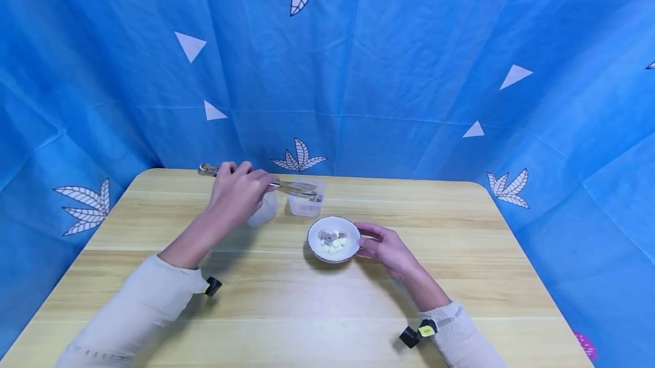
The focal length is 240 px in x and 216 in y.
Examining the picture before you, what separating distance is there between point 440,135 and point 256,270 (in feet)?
1.827

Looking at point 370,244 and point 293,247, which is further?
point 293,247

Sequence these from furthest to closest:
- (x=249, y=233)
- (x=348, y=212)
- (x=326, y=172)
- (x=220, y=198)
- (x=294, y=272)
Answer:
(x=326, y=172) > (x=348, y=212) > (x=249, y=233) > (x=294, y=272) > (x=220, y=198)

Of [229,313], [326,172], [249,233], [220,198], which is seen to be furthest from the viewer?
[326,172]

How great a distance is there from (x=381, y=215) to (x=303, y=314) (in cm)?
31.5

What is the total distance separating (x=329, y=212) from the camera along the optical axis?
0.624 metres

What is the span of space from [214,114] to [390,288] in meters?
0.575

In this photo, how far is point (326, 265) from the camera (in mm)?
527

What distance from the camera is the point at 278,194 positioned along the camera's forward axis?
648mm

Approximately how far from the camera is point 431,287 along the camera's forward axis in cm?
41.2

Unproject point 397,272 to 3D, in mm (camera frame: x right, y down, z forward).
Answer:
(121, 180, 442)

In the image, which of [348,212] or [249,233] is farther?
[348,212]

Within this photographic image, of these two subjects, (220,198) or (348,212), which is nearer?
(220,198)

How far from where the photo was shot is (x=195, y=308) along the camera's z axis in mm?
447

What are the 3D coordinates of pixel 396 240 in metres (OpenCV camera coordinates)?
(0.125, 0.122, 0.467)

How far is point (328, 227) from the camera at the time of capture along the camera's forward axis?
1.859 ft

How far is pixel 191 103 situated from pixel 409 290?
0.610m

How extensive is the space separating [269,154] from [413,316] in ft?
1.738

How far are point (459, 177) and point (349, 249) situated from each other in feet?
1.441

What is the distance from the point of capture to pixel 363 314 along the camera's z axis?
18.19 inches

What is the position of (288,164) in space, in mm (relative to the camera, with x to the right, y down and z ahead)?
(-120, -62, 674)

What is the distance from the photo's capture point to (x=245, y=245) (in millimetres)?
542

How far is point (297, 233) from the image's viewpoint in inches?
22.79
